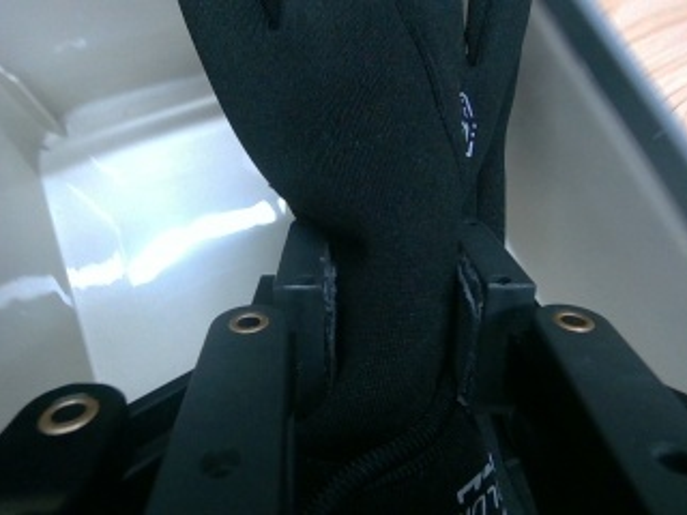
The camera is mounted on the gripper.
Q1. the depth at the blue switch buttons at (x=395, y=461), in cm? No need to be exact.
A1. I can't see the blue switch buttons here.

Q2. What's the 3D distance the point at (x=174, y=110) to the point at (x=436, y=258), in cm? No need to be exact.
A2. 16 cm or so.

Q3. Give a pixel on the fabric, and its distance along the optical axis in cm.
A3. (x=368, y=162), 9 cm

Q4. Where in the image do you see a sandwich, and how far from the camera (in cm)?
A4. I can't tell, because I don't see any sandwich.

